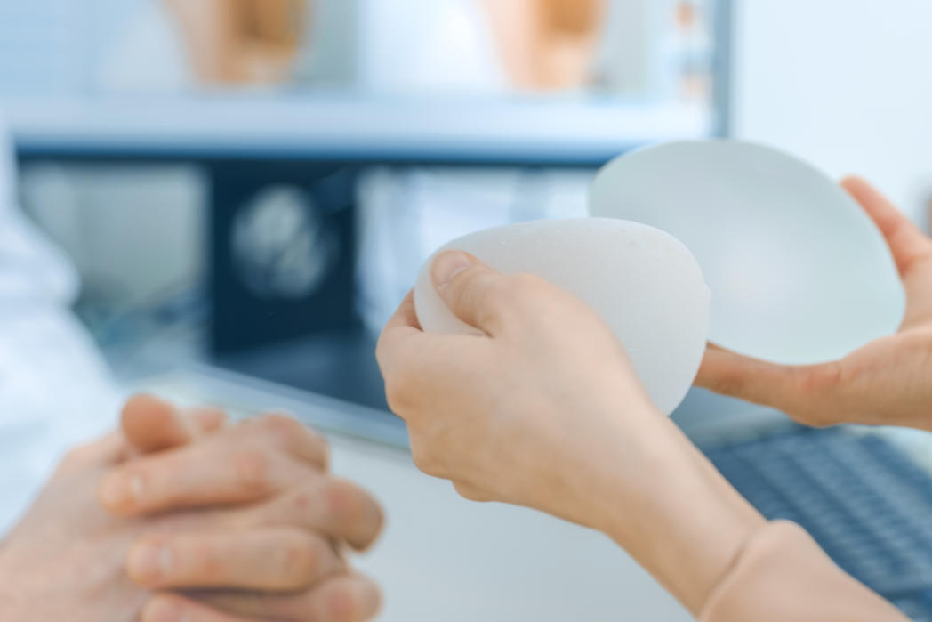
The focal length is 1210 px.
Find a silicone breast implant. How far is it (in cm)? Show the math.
Pixel: (606, 284)
Opposite edges: (445, 245), (708, 321)
Size in pixels = sqrt((708 - 445)^2 + (321 - 245)^2) = 274 px
True size ≈ 9.8 cm
Distance from the camera = focal length * true size / size in pixels = 1210 * 9.8 / 274 = 43.3 cm
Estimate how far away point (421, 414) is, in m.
0.41
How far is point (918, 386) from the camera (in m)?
0.59
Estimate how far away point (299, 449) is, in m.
0.78
